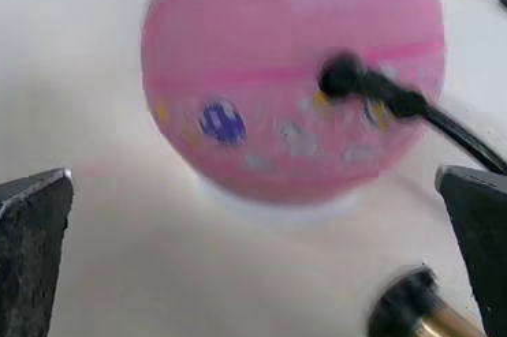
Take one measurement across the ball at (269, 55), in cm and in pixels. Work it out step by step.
Physical size ~ 15.8 cm
Edge pixels: (143, 63), (443, 44)
Size in the image = sqrt((443 - 143)**2 + (63 - 44)**2) = 301 px
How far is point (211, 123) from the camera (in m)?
0.265
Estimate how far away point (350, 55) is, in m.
0.233
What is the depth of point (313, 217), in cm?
32.4
